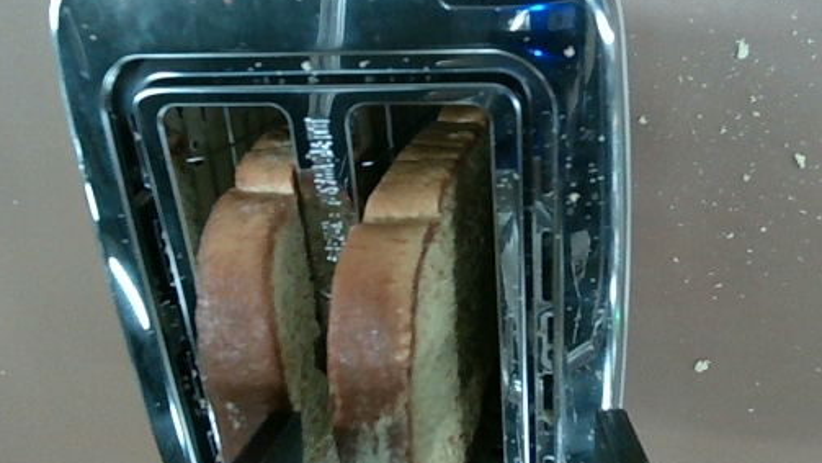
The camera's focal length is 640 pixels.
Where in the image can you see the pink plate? This image doesn't seem to have a pink plate in it.
Point to a chrome toaster, then give the depth in centimetres. column 582, row 121, 15 cm
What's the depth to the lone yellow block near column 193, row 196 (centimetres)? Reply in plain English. I don't see any lone yellow block in this image.
